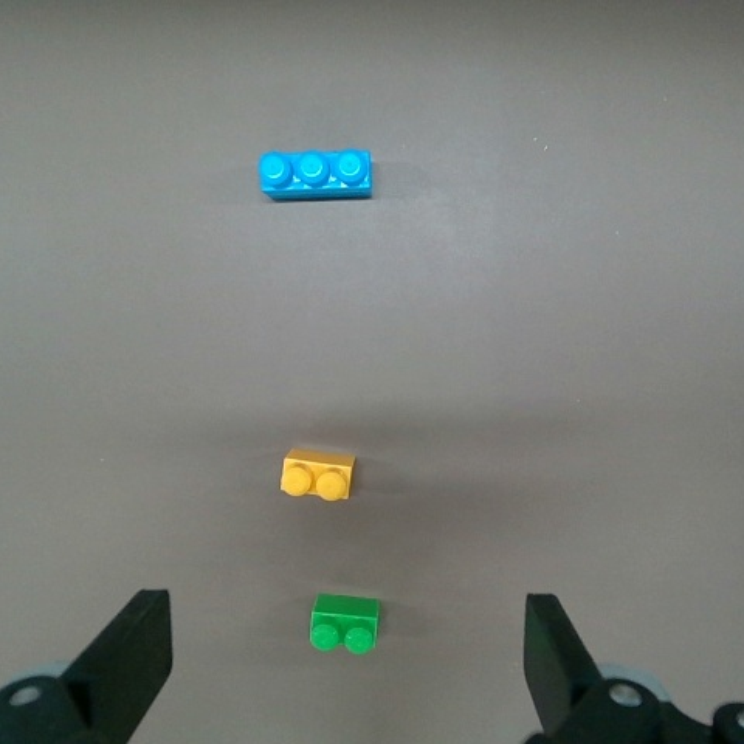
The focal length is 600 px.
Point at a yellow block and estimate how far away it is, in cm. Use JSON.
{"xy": [310, 473], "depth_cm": 54.3}
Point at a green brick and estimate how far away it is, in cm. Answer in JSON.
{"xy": [344, 620], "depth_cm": 56.6}
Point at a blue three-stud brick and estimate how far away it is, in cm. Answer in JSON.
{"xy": [316, 174], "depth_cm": 50.9}
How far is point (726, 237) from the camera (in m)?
0.551
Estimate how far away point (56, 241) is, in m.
0.558
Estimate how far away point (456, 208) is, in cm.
55.1
